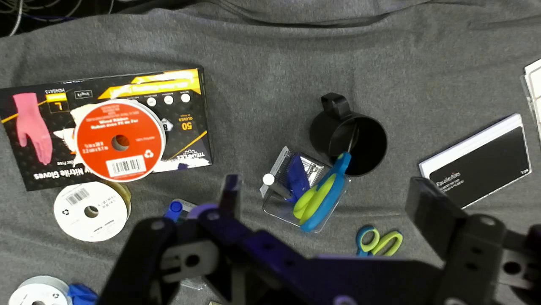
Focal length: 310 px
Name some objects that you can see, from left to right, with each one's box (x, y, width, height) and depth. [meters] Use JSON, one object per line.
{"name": "white ribbon spool", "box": [53, 182, 78, 60], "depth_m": 0.474}
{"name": "clear plastic container", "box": [260, 147, 90, 86], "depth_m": 0.528}
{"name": "white marker", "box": [263, 173, 29, 27], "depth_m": 0.373}
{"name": "blue plastic clip", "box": [287, 153, 23, 50], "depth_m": 0.452}
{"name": "blue green scissors", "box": [293, 152, 58, 80], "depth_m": 0.382}
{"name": "black mug", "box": [310, 93, 77, 83], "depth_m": 0.410}
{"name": "blue green scissors", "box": [356, 225, 47, 32], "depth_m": 0.569}

